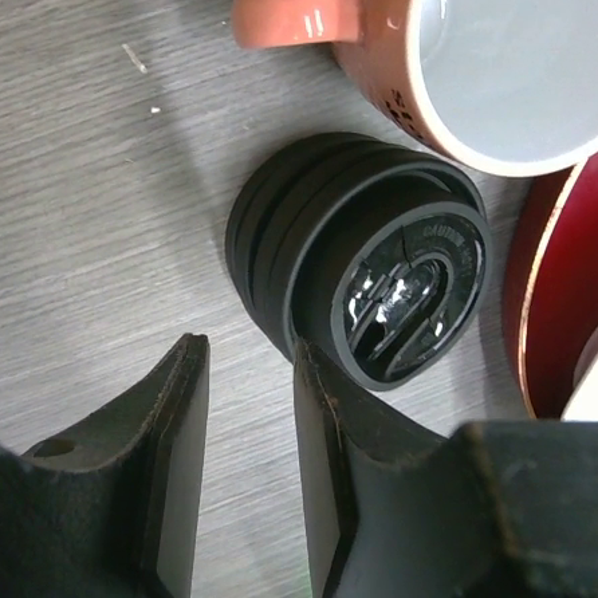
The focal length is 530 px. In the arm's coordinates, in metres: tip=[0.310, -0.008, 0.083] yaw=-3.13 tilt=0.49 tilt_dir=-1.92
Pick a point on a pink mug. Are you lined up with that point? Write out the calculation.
Pink mug: at (518, 63)
Going straight down, the gripper lands at: (217, 255)
Offset right in the picture ≈ 0.085 m
Offset up in the picture ≈ 0.074 m
Picture right, in the arm's axes = (cos(yaw), sin(yaw)) = (cos(-3.13), sin(-3.13)) = (-1.000, -0.012)
Picture up, in the arm's axes = (-sin(yaw), cos(yaw)) = (0.012, -1.000)
Move = offset right × picture right + offset up × picture up = 0.085 × (-1.000, -0.012) + 0.074 × (0.012, -1.000) = (-0.084, -0.075) m
New position = tip + move = (0.310, -0.008) + (-0.084, -0.075) = (0.226, -0.083) m
Length of the move = √((-0.084)² + (-0.075)²) = 0.113 m
Lined up (within 0.02 m)? 0.113 ≥ 0.02, so no
